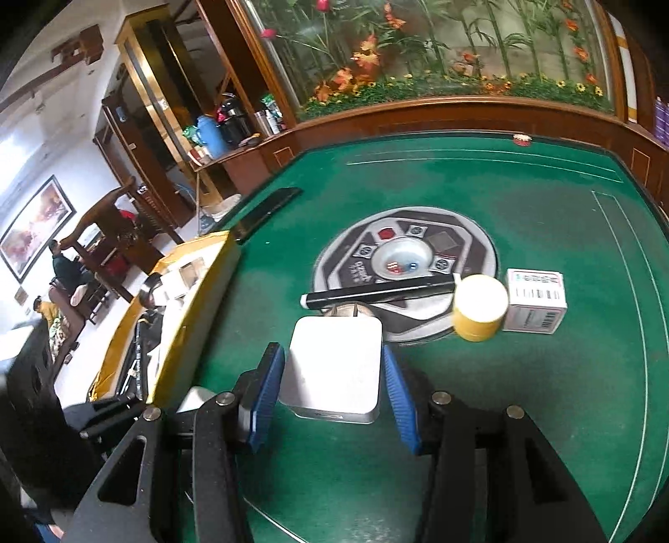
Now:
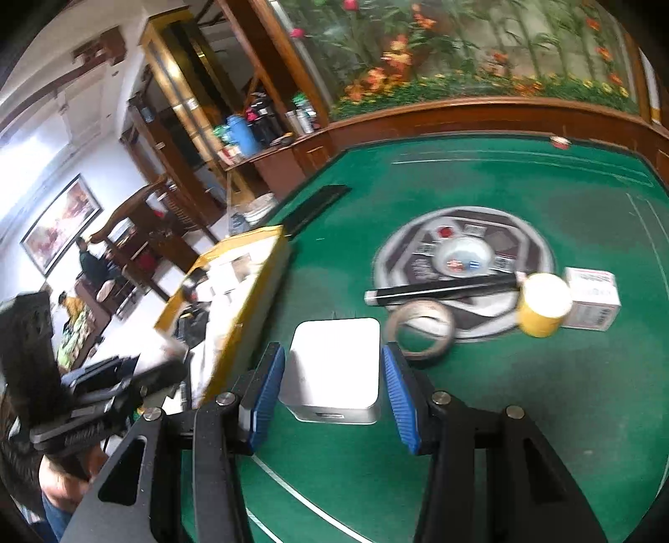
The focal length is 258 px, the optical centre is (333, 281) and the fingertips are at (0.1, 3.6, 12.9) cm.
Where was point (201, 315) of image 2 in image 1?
[157, 320]
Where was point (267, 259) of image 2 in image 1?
[212, 265]
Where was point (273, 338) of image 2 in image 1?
[218, 341]
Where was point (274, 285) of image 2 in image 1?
[221, 289]
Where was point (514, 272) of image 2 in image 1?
[452, 274]
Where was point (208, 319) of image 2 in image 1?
[162, 323]
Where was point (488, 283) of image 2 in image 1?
[424, 286]
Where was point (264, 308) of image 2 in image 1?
[211, 312]
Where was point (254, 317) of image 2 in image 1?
[199, 321]
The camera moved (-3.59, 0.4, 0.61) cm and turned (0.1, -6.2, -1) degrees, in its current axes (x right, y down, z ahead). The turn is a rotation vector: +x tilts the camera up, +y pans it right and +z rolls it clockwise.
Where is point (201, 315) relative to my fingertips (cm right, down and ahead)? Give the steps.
Same point in image 1: (157, 320)
Lens distortion: too large to triangulate
Depth by eye ≈ 30.7 cm
Right of the camera ≈ -17.5 cm
Down from the camera ≈ 4.6 cm
From the fingertips = (right, down, depth) − fingertips = (-17.5, 4.6, 30.7) − (0.1, 3.6, 12.9) = (-17.6, 1.0, 17.8) cm
Between the fingers? no
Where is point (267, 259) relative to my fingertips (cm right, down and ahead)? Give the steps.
Same point in image 1: (212, 265)
Lens distortion: too large to triangulate
Depth by eye ≈ 31.0 cm
Right of the camera ≈ -8.1 cm
Down from the camera ≈ -2.7 cm
From the fingertips = (right, down, depth) − fingertips = (-8.1, -2.7, 31.0) − (0.1, 3.6, 12.9) = (-8.2, -6.3, 18.1) cm
Between the fingers? no
